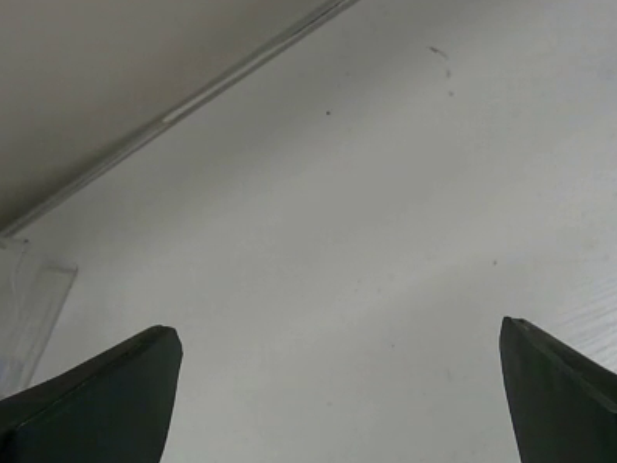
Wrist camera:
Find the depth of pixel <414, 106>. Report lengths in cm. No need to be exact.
The depth is 49 centimeters.
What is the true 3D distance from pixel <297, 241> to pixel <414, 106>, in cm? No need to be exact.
About 14 centimeters, straight-line.
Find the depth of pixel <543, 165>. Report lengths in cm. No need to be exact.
It's about 40 centimeters away.
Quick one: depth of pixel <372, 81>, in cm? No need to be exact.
Close to 53 centimeters.
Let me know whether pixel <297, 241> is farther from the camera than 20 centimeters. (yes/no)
Yes
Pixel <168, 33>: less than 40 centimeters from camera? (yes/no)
No
